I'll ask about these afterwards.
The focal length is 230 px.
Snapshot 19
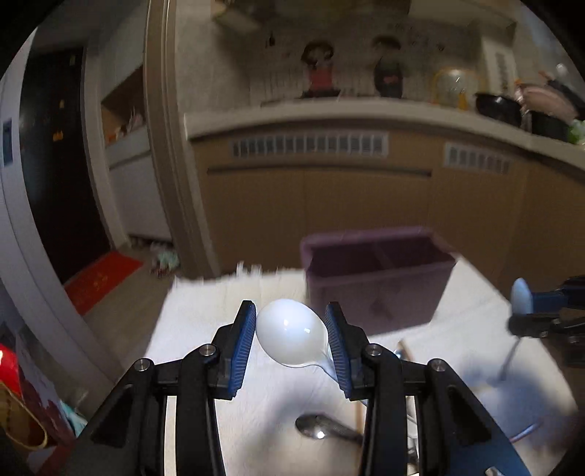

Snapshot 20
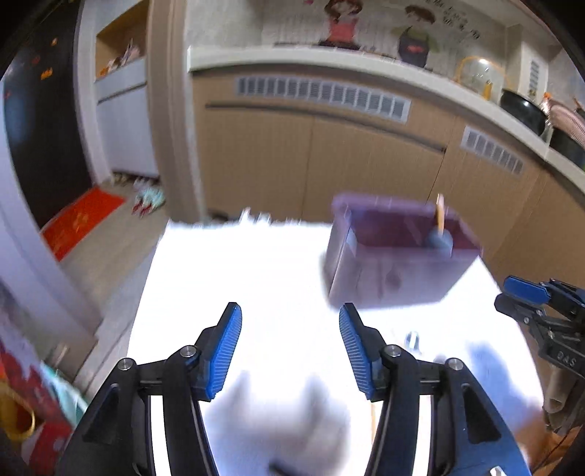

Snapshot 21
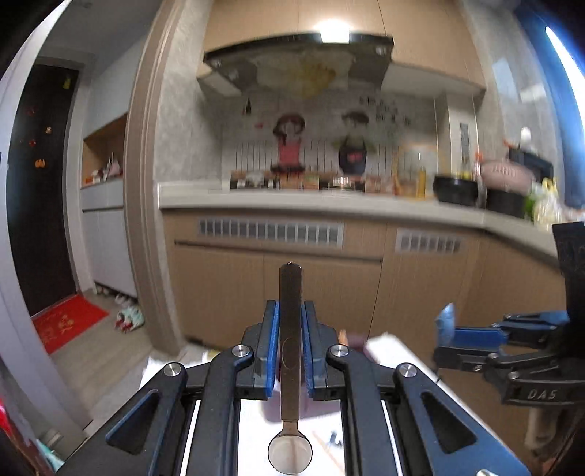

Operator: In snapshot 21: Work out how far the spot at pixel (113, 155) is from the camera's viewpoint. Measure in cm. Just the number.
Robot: 137.7
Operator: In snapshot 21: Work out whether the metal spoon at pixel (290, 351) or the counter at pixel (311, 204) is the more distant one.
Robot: counter
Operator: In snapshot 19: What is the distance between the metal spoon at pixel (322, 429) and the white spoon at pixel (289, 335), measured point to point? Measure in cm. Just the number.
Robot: 15.6
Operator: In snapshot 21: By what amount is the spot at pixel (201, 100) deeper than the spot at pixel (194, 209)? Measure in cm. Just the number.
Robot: 14.7
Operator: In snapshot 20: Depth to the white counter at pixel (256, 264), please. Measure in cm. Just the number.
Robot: 30.1
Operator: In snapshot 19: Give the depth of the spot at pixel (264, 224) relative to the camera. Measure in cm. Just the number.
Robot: 94.3
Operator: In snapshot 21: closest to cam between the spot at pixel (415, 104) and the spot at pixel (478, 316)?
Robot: spot at pixel (478, 316)
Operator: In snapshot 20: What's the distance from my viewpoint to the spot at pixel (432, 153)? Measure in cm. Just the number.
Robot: 56.6
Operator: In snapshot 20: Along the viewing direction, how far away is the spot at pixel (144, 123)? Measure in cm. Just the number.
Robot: 103.7
